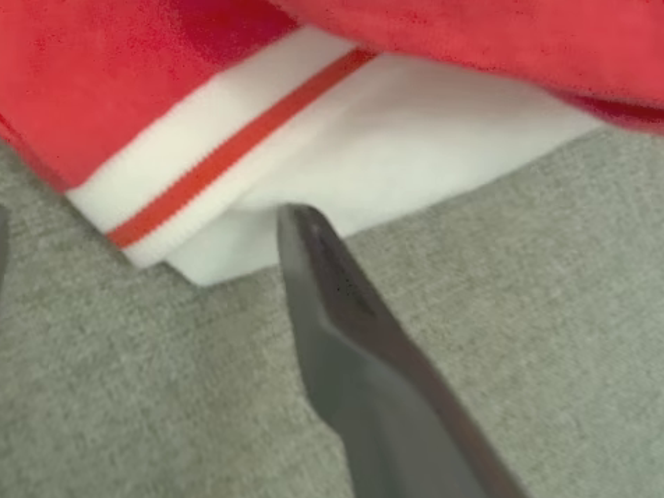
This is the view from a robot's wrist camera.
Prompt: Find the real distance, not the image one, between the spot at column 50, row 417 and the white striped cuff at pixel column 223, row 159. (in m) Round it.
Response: I get 0.05 metres.

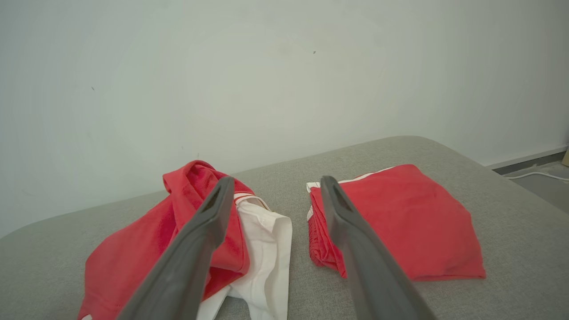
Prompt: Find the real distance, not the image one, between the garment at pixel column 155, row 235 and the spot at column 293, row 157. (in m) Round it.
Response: I get 0.45 metres.

